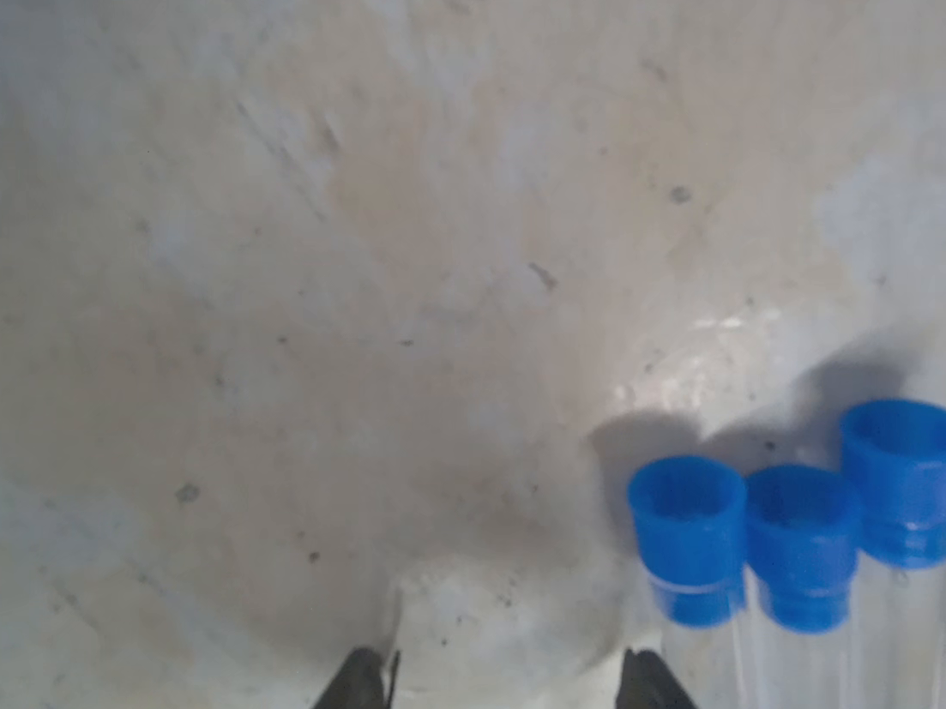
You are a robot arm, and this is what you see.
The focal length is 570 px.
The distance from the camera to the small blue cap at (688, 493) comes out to 78 mm.
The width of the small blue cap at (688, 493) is 13 mm.
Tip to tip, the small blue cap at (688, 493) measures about 23 mm.
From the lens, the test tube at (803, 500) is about 79 mm away.
